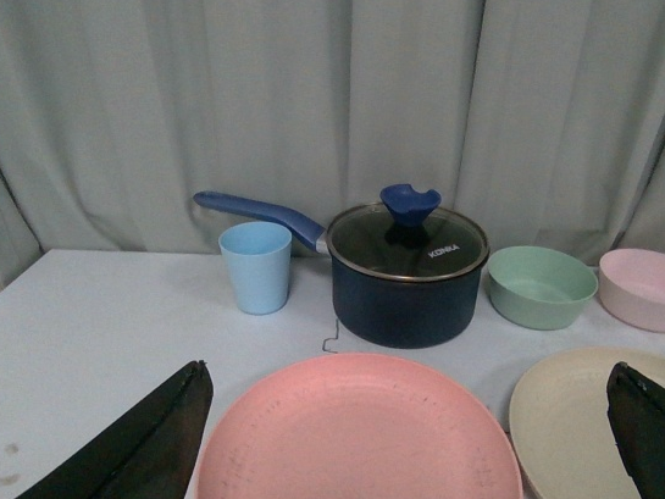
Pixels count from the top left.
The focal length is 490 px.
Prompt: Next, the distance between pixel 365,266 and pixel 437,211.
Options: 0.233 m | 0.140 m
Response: 0.140 m

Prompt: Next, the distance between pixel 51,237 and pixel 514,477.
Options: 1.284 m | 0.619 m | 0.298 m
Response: 0.619 m

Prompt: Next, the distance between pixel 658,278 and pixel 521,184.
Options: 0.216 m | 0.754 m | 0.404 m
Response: 0.216 m

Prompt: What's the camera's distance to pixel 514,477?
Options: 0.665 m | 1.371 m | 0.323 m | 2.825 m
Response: 0.323 m

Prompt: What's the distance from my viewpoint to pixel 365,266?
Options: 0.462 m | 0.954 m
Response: 0.462 m

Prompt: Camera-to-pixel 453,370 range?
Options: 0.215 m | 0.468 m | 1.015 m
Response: 0.468 m

